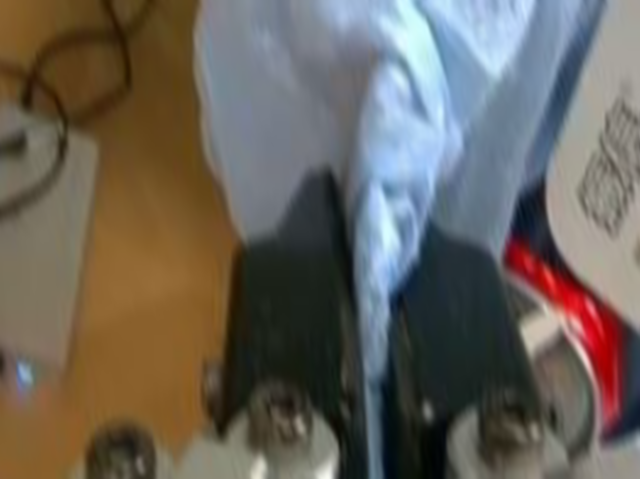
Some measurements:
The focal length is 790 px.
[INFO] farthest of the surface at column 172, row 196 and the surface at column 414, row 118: surface at column 172, row 196
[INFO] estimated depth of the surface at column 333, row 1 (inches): 4.4
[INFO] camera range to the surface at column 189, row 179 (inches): 45.8
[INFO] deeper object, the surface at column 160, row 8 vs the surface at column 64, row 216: surface at column 160, row 8
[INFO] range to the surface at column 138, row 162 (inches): 44.5
